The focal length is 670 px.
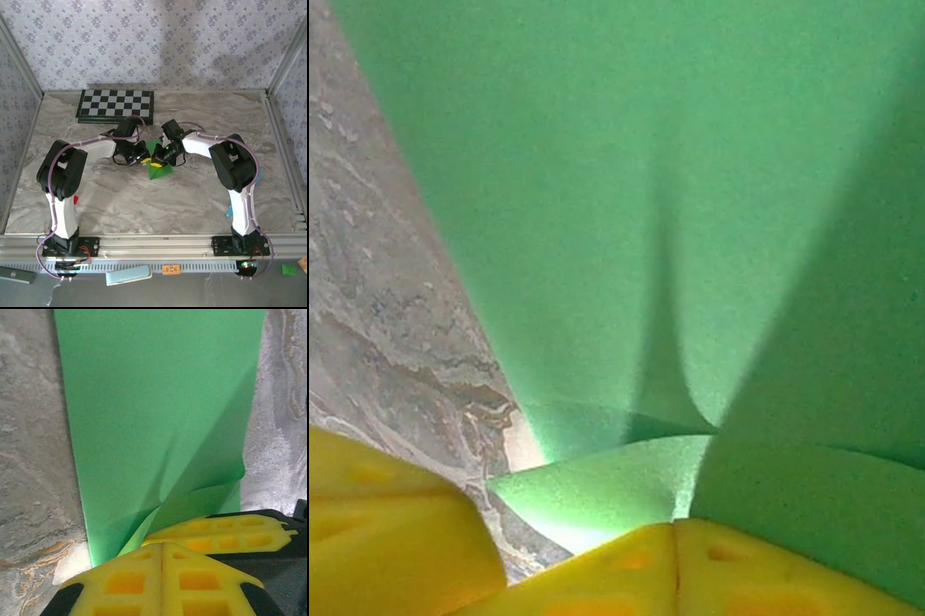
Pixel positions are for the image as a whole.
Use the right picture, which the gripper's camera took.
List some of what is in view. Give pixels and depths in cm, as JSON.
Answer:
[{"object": "paper", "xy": [843, 146], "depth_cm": 5.3}]

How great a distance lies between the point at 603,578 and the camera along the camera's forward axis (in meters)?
0.07

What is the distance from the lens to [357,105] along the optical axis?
101mm

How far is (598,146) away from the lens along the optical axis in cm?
7.1

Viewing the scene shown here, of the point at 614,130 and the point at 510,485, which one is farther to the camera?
the point at 510,485

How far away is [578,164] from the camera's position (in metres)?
0.07

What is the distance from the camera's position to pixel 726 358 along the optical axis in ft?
0.24

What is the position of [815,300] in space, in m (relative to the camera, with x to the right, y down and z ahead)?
(0.018, -0.001, 0.061)

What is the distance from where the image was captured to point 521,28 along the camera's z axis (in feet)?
0.23

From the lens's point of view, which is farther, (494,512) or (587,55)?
(494,512)

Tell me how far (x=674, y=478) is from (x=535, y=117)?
48 millimetres

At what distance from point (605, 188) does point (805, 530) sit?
0.145 ft

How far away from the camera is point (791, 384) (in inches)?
2.66

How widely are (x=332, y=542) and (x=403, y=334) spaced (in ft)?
0.20

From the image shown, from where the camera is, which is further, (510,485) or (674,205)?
(510,485)

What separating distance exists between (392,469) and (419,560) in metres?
0.01

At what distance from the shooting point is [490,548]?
0.08m

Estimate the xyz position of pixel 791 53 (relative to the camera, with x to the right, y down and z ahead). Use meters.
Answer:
(0.014, -0.020, 0.052)
